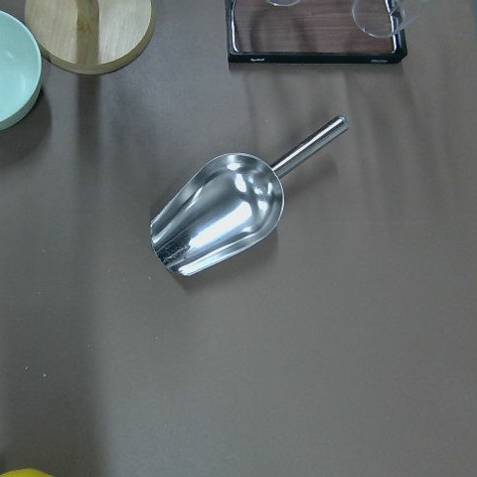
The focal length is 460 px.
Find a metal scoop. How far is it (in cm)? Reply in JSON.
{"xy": [230, 206], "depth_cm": 48.5}
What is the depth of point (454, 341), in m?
0.49
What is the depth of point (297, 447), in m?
0.47
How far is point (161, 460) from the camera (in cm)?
45.6
